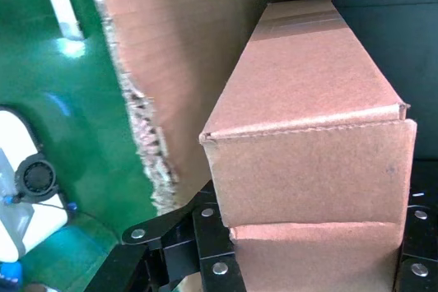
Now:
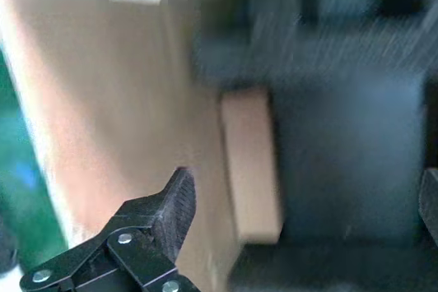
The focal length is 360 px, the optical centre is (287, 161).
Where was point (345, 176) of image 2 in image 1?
[404, 79]
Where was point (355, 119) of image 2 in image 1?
[424, 9]
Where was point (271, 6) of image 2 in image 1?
out of view
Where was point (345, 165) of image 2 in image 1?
[406, 66]
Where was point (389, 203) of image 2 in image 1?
out of view
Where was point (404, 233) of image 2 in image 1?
out of view
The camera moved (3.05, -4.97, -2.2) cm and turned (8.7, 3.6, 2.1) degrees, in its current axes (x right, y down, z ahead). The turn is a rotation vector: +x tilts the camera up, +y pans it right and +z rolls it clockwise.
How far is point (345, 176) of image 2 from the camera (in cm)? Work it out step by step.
Match in image 1: (404, 79)
Lens distortion: small
Corrected for the turn = (404, 79) rotated by (-8.7, -3.6, -2.1) degrees = (375, 132)
Shift in y = 132 − 176 = -44 px
Pixels from centre = 132 − 161 = -29 px
Depth = (focal length × move down − pixels from centre × move ahead) ÷ shift = (360 × (-4.97) − (-29) × (-2.2)) ÷ (-44) = (-1789.2 − 63.8) ÷ (-44) = -1853 ÷ (-44) = 42.1 cm
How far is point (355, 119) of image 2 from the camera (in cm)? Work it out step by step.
Match in image 1: (424, 9)
Lens distortion: small
Corrected for the turn = (424, 9) rotated by (-8.7, -3.6, -2.1) degrees = (388, 68)
Shift in y = 68 − 119 = -51 px
Pixels from centre = 68 − 161 = -93 px
Depth = (focal length × move down − pixels from centre × move ahead) ÷ shift = (360 × (-4.97) − (-93) × (-2.2)) ÷ (-51) = (-1789.2 − 204.6) ÷ (-51) = -1993.8 ÷ (-51) = 39.1 cm
